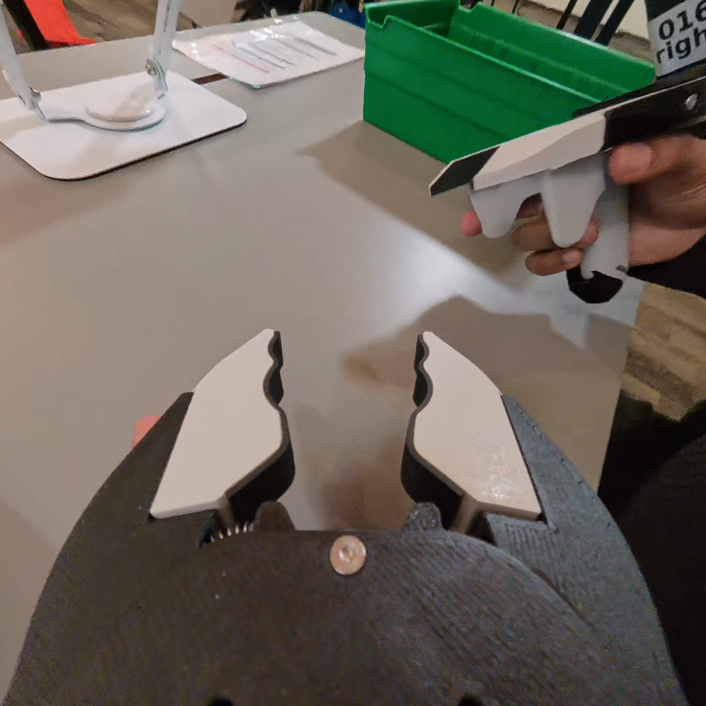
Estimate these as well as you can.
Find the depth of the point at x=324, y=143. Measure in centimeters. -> Its depth is about 35.9cm.
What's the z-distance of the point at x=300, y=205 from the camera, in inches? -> Looks like 11.5in.
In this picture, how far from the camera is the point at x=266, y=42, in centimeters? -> The camera is 50.6cm from the point at x=266, y=42.
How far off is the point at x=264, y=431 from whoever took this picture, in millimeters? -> Estimated at 77mm.
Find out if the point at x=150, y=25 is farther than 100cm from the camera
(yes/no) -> Yes.
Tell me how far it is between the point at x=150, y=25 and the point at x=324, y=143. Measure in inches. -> Just about 135.6in.
